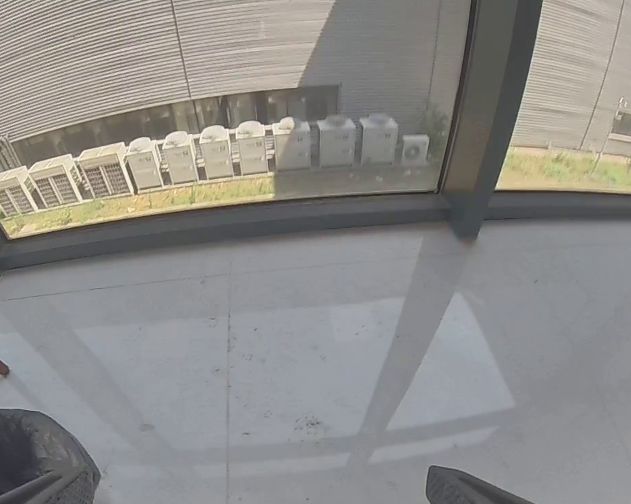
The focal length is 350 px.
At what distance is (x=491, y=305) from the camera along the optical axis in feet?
2.699

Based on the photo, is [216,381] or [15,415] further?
[216,381]

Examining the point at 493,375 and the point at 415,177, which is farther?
the point at 415,177

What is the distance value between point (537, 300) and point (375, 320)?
44.0 centimetres

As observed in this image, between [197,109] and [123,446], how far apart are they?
0.779m

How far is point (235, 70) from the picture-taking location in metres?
0.785

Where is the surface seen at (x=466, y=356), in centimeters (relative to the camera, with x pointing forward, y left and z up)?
(71.1, -32.6, -21.3)

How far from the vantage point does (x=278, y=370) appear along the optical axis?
2.226 ft

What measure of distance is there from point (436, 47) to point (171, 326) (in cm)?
93.1

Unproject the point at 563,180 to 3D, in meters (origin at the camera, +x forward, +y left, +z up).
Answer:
(1.102, -0.848, 0.261)

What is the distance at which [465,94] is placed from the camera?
2.865 feet

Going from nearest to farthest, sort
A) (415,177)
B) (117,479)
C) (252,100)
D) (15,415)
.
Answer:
(15,415)
(117,479)
(252,100)
(415,177)

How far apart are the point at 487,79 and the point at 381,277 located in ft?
1.777

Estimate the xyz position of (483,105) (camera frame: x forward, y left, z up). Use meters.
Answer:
(0.815, -0.412, 0.359)

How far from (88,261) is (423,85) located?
1.055 meters

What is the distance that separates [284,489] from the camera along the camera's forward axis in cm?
50.3

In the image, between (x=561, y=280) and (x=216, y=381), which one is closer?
(x=216, y=381)

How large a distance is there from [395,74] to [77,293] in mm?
1008

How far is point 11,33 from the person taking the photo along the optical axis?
1.929ft

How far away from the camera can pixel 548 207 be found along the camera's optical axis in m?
1.088

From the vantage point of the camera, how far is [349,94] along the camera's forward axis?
2.856 feet

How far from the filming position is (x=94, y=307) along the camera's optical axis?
787 millimetres

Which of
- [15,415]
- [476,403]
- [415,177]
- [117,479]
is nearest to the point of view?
[15,415]
